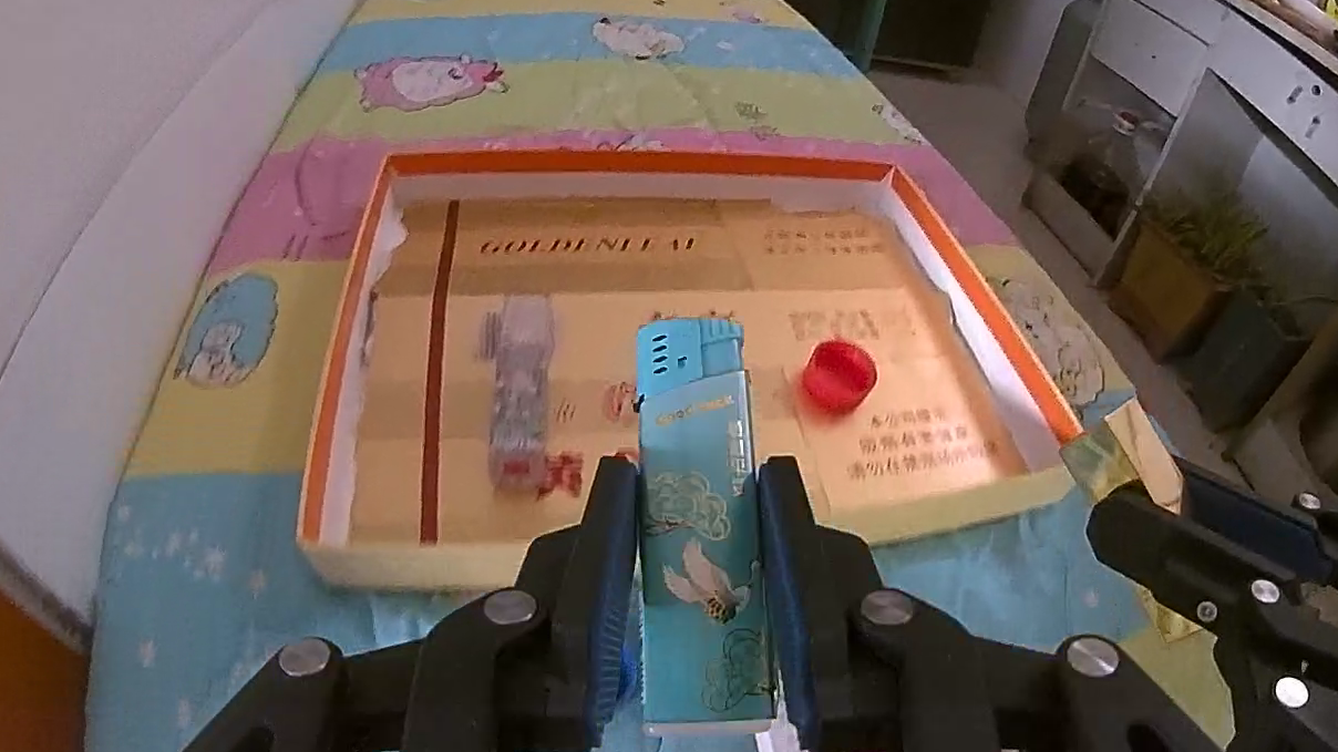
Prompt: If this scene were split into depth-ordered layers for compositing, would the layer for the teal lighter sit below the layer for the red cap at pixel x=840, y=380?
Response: no

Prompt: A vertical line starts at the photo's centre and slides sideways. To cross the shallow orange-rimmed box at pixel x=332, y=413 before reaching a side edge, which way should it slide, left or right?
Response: left

